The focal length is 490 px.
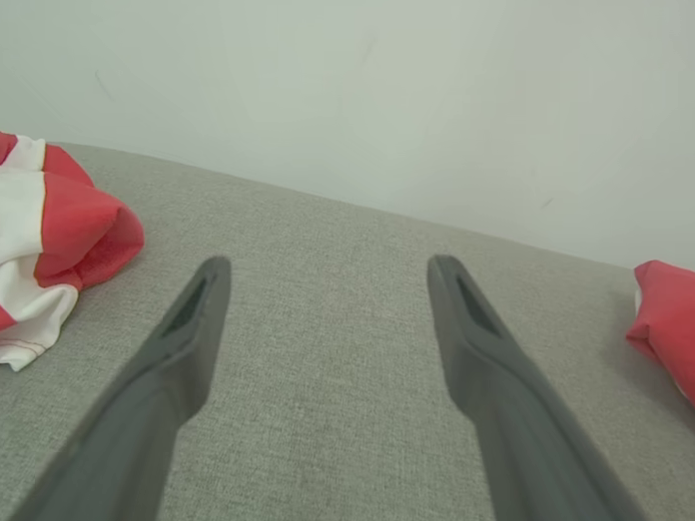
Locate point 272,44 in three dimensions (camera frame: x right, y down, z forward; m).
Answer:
(-0.089, -0.256, 0.559)

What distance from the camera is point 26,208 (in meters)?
0.228

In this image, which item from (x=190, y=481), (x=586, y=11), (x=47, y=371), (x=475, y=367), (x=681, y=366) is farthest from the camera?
(x=586, y=11)

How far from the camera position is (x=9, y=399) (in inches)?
8.15

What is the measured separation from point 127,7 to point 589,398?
61.2 cm

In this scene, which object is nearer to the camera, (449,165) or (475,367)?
(475,367)

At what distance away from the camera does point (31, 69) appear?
0.577m

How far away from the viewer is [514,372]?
0.075 meters

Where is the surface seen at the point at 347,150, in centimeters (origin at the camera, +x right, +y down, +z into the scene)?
(0.1, -14.2, 61.4)

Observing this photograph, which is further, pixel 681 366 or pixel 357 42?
pixel 357 42

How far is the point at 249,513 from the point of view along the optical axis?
0.629 ft

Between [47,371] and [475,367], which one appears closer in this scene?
[475,367]

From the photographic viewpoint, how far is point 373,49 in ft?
1.832

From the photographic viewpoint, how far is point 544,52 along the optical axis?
1.816ft

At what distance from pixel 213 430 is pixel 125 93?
0.520m

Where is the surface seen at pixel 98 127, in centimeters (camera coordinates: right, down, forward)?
(-32.7, -17.6, 60.9)

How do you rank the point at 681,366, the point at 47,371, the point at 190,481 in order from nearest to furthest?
the point at 190,481 → the point at 47,371 → the point at 681,366

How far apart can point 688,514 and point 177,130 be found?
614 millimetres

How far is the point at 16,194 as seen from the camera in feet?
0.762

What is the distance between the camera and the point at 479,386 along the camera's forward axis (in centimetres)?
7.9

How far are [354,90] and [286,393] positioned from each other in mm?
437

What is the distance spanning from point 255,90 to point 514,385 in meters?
0.576

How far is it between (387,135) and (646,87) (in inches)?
12.01
